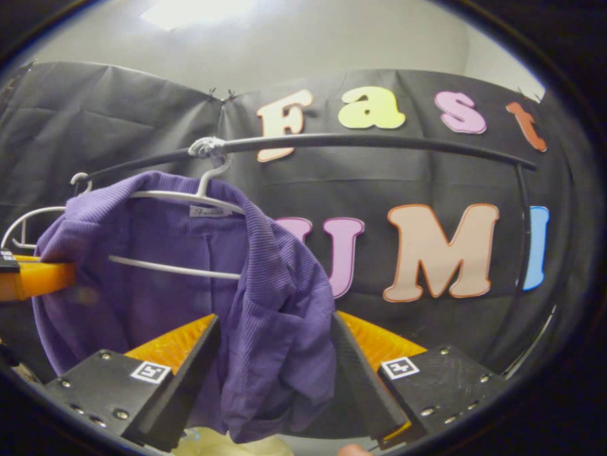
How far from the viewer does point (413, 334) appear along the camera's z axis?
0.511 metres

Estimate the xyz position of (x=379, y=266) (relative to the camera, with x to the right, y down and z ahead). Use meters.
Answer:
(0.218, 0.123, 0.575)

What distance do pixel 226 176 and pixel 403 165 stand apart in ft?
2.223

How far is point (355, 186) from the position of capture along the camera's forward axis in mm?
618

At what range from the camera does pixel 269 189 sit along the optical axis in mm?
745

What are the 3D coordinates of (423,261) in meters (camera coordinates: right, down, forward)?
(0.331, 0.101, 0.516)

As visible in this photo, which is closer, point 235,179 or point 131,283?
point 131,283

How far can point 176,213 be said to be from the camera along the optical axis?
0.221 metres

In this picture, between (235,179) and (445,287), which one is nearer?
(445,287)

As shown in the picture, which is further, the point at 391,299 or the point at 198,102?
the point at 198,102

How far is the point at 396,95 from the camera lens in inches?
23.49

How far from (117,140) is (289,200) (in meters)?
0.753

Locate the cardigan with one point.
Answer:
[272,330]

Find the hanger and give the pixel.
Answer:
[192, 199]

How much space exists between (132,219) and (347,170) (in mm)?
591

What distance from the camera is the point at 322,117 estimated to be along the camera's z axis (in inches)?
27.86

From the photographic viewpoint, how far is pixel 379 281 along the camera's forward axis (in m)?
0.574

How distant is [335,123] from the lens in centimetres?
68.1

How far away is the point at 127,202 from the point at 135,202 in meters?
0.010
